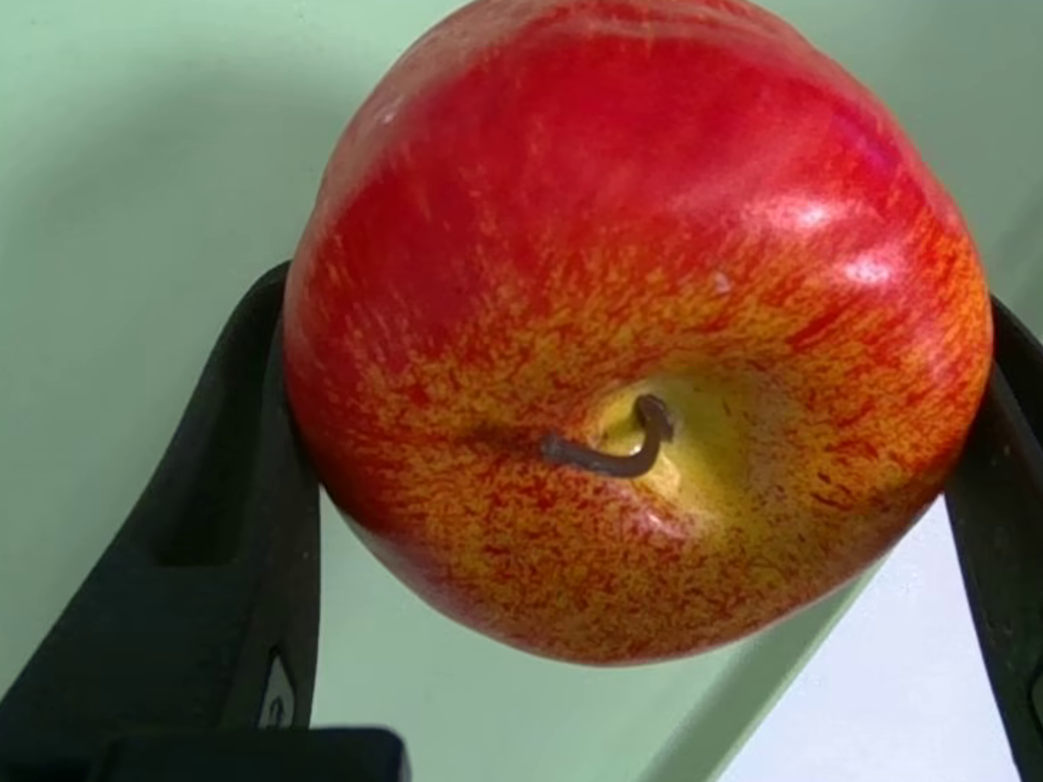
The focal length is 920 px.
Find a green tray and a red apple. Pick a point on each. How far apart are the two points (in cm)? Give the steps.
Green tray: pixel (26, 26), depth ≈ 16.6 cm
Red apple: pixel (635, 214), depth ≈ 7.5 cm
Difference across the image ≈ 11.2 cm
Depth difference = 16.6 − 7.5 = 9.1 cm
Total distance = √(difference across the image² + depth difference²) = √(11.2² + 9.1²) = 14.4 cm
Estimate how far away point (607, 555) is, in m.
0.093
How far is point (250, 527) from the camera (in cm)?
8.0
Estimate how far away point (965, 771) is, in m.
0.257
